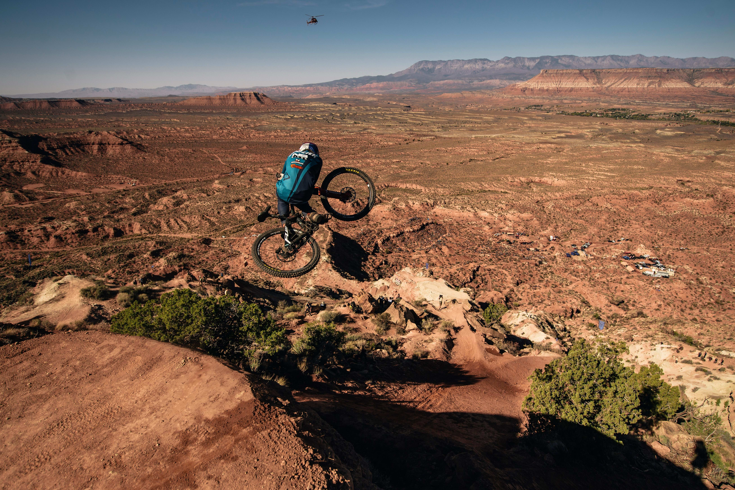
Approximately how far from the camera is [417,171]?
63562mm

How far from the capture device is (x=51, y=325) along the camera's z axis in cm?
1631

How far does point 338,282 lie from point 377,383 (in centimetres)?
1332

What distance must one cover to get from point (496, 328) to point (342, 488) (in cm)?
1857

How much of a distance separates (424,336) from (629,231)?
34361 millimetres

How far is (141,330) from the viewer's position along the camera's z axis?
12.5 meters

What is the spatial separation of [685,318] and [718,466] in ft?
50.2

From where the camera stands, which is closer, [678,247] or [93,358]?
[93,358]

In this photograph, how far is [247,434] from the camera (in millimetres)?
6789

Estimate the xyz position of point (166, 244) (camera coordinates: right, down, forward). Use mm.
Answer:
(-20522, -14, 34156)

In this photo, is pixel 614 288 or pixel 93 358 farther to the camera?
pixel 614 288

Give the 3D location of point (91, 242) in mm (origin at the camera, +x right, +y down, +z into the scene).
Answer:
(-29080, -296, 35281)

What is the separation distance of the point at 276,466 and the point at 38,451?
5115mm

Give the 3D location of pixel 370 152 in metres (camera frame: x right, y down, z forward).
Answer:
(0.75, -21.69, 79.00)

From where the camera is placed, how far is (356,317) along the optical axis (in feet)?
68.0

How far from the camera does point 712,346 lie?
19.2m

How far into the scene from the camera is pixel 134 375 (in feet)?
29.3

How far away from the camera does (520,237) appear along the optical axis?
38.5 meters

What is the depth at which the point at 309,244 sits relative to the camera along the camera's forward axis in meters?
8.81

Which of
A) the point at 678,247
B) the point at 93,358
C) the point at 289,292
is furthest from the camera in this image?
the point at 678,247

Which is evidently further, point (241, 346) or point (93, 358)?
point (241, 346)

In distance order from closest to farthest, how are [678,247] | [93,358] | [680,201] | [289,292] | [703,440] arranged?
[93,358] < [703,440] < [289,292] < [678,247] < [680,201]

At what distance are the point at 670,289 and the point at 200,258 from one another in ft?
132
